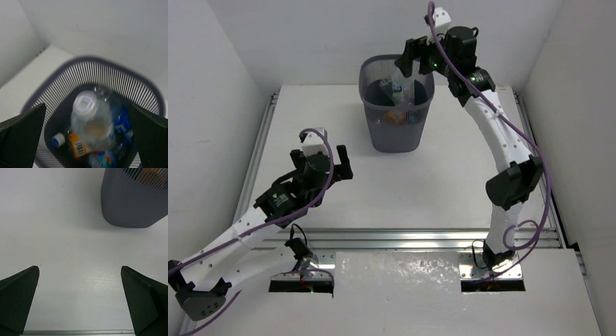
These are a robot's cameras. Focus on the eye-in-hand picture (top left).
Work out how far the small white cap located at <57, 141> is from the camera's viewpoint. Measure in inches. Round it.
14 in, roughly.

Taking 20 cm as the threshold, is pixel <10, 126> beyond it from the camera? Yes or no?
no

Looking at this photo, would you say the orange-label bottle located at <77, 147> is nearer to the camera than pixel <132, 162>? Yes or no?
no

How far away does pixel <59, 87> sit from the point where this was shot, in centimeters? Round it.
Depth: 36 cm.

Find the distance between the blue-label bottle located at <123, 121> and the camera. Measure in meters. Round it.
I'd estimate 0.39 m.

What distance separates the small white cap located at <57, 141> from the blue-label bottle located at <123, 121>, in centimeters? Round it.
roughly 19 cm

